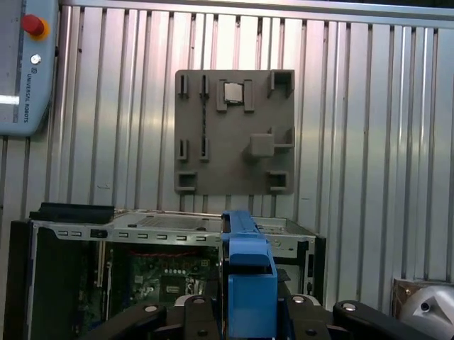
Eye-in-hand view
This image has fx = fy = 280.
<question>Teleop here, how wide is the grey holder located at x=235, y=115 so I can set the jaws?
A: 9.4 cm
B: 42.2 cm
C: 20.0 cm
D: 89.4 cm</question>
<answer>C</answer>
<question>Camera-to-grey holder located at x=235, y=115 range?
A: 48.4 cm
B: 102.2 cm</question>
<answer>A</answer>
